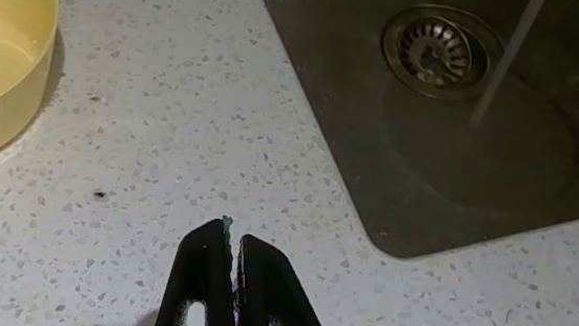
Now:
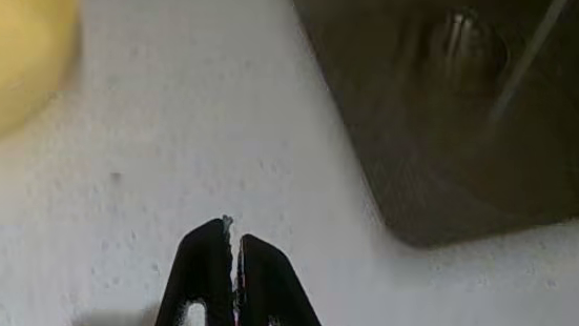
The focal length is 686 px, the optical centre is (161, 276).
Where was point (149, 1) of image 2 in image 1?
[129, 18]
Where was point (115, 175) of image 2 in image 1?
[98, 191]
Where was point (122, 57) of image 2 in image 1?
[103, 74]
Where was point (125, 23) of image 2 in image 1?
[106, 40]
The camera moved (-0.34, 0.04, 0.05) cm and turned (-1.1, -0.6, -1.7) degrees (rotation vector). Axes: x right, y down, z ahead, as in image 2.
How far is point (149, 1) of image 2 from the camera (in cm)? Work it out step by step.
Match in image 1: (129, 18)
Lens distortion: small
Without the rotation = (129, 18) rotated by (1.1, 0.6, 1.7) degrees = (144, 2)
Parallax in x = 144 − 149 = -5 px, too small to triangulate
Depth by eye ≈ 38.2 cm
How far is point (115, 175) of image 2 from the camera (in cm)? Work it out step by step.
Match in image 1: (98, 191)
Lens distortion: small
Without the rotation = (98, 191) rotated by (1.1, 0.6, 1.7) degrees = (108, 176)
Parallax in x = 108 − 115 = -7 px, too small to triangulate
Depth by eye ≈ 32.7 cm
